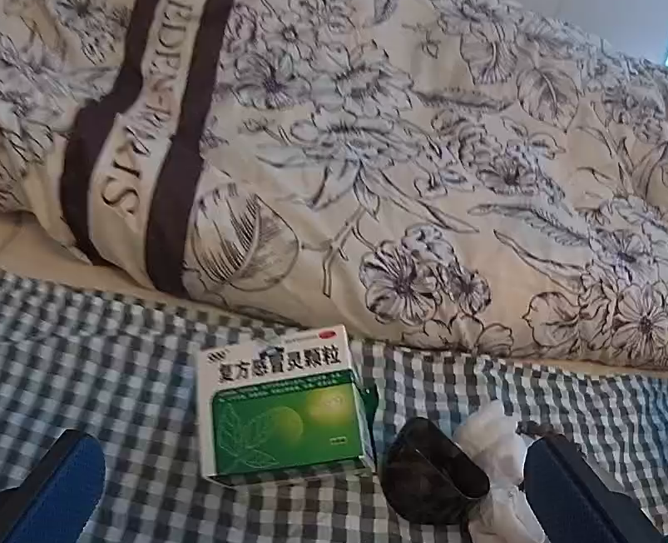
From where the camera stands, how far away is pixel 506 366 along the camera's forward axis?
1.461 ft

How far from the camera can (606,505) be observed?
80 mm

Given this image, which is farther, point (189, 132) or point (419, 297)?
point (189, 132)

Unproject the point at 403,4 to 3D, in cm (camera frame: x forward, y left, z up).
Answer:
(64.4, -9.9, 37.2)

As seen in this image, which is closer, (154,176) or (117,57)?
(154,176)

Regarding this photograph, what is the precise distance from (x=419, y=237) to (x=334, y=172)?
110 millimetres

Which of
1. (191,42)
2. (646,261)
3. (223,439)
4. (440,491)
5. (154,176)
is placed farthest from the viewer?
(191,42)

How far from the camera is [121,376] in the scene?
359mm

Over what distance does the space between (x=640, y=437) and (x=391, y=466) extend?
0.880 ft

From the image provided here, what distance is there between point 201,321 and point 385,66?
40.9 centimetres

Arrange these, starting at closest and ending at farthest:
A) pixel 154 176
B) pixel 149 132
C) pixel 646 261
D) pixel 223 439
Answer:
pixel 223 439, pixel 154 176, pixel 149 132, pixel 646 261

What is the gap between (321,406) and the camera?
0.880 ft

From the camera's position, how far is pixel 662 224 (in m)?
0.541

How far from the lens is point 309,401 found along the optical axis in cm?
27.0

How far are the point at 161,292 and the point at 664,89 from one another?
0.787 meters

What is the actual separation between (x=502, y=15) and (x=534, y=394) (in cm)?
53.8

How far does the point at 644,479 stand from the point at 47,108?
2.050 feet

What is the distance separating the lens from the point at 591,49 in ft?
2.193

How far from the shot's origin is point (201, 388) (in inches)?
11.17

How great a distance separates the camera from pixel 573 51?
65.1 cm

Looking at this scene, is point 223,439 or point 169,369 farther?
point 169,369

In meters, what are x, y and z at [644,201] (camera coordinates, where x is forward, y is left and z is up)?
(0.584, -0.409, 0.095)

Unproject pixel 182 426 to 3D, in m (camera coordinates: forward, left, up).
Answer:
(0.341, 0.107, -0.110)
